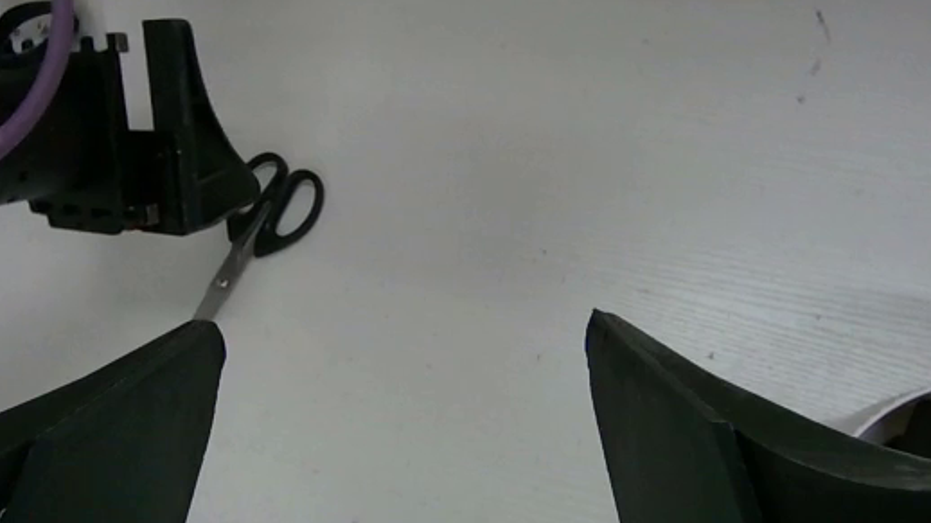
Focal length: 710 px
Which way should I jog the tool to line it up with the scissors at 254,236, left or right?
left
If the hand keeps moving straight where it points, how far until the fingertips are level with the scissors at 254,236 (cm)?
20.3cm
